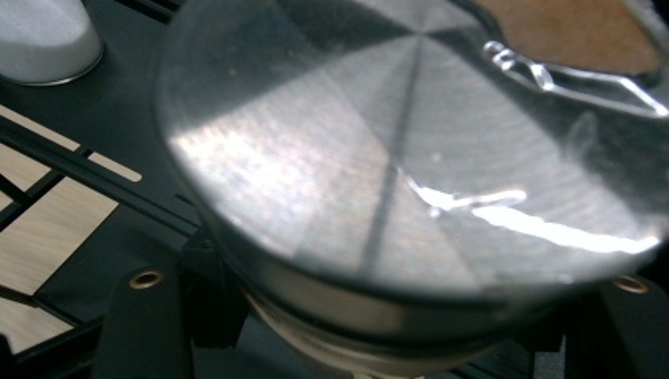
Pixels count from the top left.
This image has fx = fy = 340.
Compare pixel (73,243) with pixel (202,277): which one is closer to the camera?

Pretty sure it's pixel (202,277).

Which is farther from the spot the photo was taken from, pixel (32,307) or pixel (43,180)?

Pixel (43,180) is further away.

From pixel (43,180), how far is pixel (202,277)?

I get 58.0 cm.

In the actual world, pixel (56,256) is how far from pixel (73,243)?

Roughly 2.5 cm in a straight line.

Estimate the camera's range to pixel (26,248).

That's 46.8 cm.

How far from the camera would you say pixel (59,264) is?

Looks like 46.4 cm.

